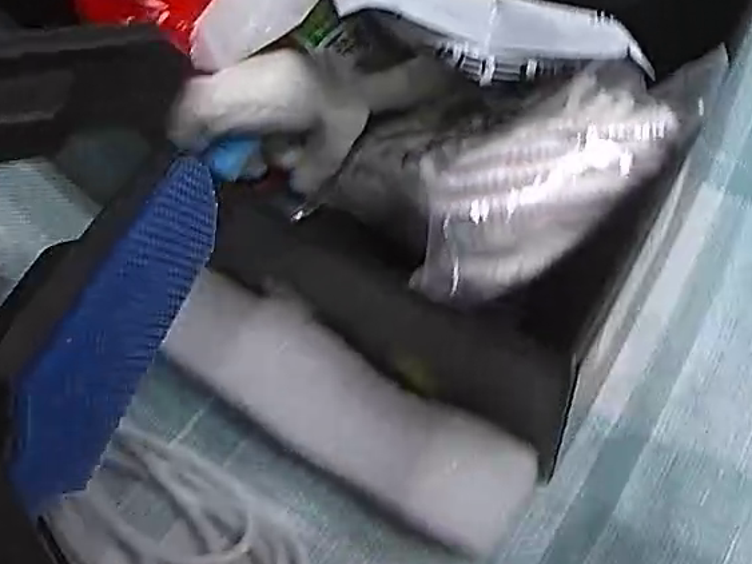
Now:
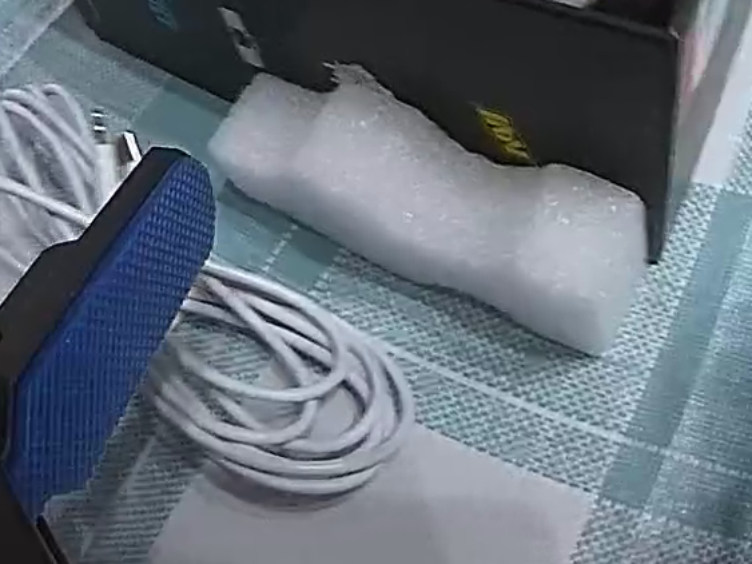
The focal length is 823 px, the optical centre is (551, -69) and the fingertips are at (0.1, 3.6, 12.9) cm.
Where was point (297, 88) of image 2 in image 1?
[229, 284]
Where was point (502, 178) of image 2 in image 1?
[409, 408]
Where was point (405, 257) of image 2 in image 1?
[315, 452]
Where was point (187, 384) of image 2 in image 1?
[103, 531]
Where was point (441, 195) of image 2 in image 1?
[351, 417]
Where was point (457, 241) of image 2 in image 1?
[361, 459]
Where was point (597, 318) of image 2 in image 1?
[484, 533]
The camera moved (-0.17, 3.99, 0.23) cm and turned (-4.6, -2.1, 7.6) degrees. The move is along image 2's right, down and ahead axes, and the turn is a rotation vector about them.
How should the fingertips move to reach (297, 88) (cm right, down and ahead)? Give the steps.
In image 1: (229, 284)
Lens distortion: too large to triangulate
Depth ≈ 16.6 cm
Right of the camera ≈ -5.4 cm
Down from the camera ≈ 3.3 cm
Offset = (right, down, depth) - fingertips = (-5.4, 3.3, 16.6) - (0.1, 3.6, 12.9) = (-5.5, -0.3, 3.7) cm
Between the fingers? no
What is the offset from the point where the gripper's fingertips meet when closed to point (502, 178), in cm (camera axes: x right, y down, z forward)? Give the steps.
In image 1: (409, 408)
Lens distortion: too large to triangulate
Depth ≈ 14.4 cm
Right of the camera ≈ -0.9 cm
Down from the camera ≈ 4.5 cm
Offset = (right, down, depth) - fingertips = (-0.9, 4.5, 14.4) - (0.1, 3.6, 12.9) = (-1.0, 0.9, 1.5) cm
Between the fingers? maybe
